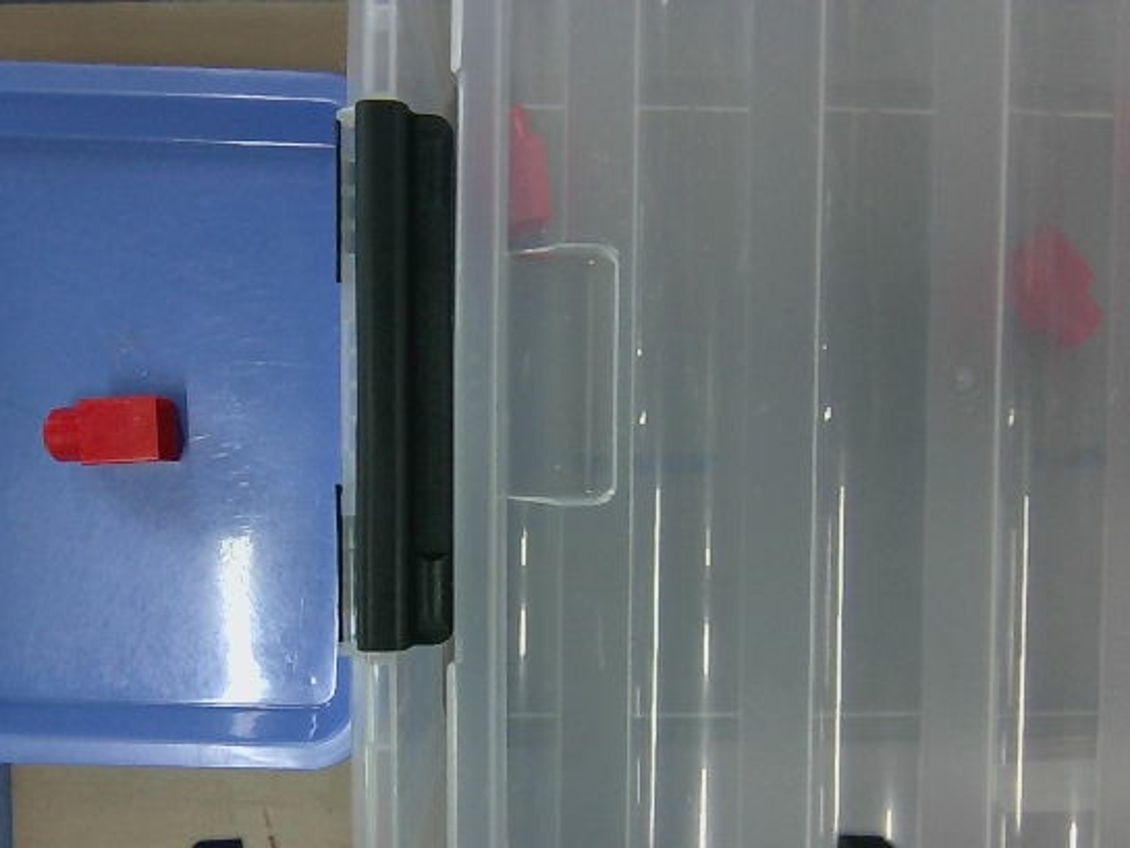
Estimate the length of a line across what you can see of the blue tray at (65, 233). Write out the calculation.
Physical size ≈ 33.5 cm
Opposite edges: (91, 67), (91, 761)
Size in pixels = 761 − 67 = 694 px
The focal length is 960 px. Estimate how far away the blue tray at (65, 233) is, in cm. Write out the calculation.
Depth = focal length × physical size ÷ size in pixels = 960 × 33.5 ÷ 694 = 46.3 cm
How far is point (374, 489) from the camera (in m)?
0.31
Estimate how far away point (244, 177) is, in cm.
48.1
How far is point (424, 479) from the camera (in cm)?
31.7
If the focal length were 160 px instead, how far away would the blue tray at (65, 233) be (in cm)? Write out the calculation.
Depth = focal length × physical size ÷ size in pixels = 160 × 33.5 ÷ 694 = 7.7 cm
